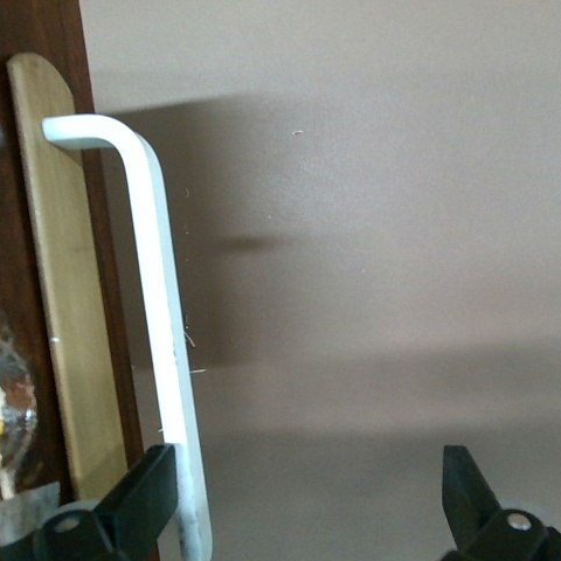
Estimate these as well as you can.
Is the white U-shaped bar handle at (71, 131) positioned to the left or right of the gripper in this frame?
left
